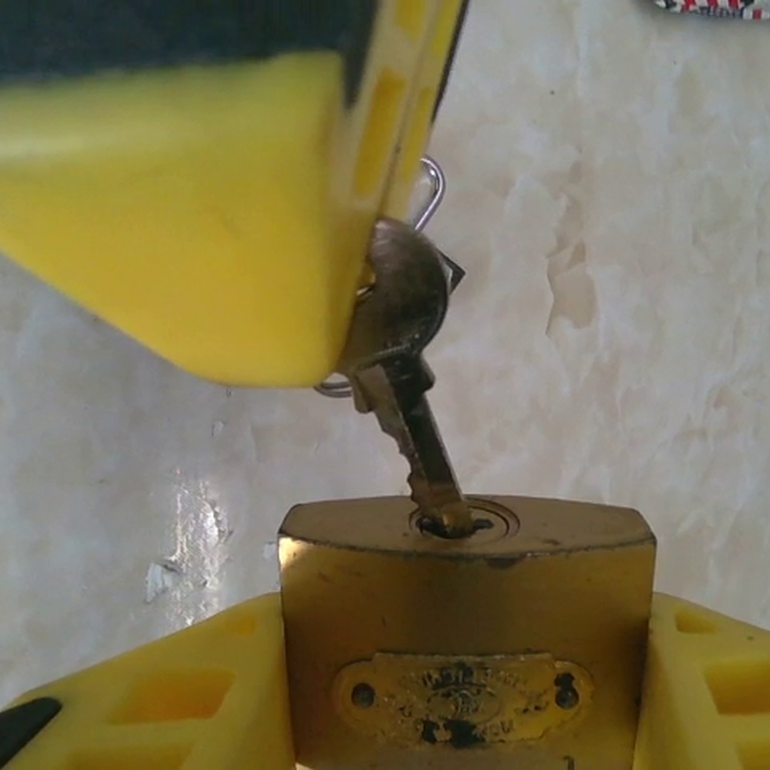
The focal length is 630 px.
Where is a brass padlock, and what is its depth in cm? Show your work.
Pixel: (486, 648)
Edge pixels: (286, 633), (647, 633)
Span in pixels = 647 - 286 = 361 px
Physical span ≈ 4.5 cm
Distance from the camera = focal length · physical span / span in pixels = 630 · 4.5 / 361 = 7.9 cm
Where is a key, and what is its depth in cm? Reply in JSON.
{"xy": [398, 316], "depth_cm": 6.9}
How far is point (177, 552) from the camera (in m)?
0.247
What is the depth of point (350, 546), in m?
0.076
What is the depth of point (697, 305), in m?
0.323
